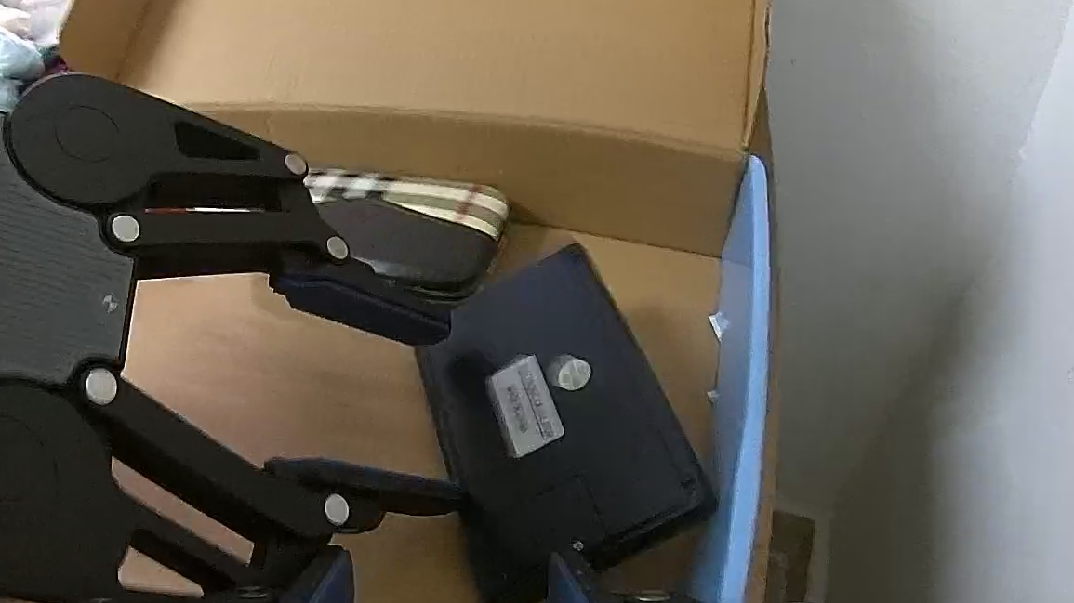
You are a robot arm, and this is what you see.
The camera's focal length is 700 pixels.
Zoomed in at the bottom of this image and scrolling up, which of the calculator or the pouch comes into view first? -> the calculator
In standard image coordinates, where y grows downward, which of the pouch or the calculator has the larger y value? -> the calculator
